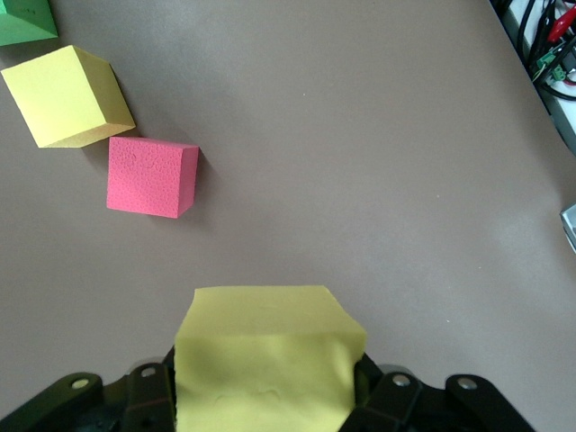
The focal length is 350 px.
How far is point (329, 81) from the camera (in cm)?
33.7
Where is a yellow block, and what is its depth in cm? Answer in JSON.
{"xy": [265, 355], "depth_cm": 11.3}
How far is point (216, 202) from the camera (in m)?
0.359
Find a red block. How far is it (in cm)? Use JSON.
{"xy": [151, 175], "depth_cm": 28.9}
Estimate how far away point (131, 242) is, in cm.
36.3
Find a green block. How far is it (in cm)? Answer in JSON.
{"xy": [22, 18], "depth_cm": 27.5}
